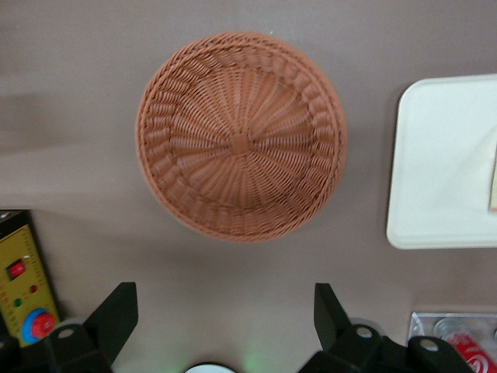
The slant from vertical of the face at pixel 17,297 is 0°.
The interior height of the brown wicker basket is 0.046 meters.
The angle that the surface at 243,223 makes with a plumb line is 35°.
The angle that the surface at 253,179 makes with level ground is 0°.
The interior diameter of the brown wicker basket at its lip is 0.272 meters.
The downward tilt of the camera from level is 69°.
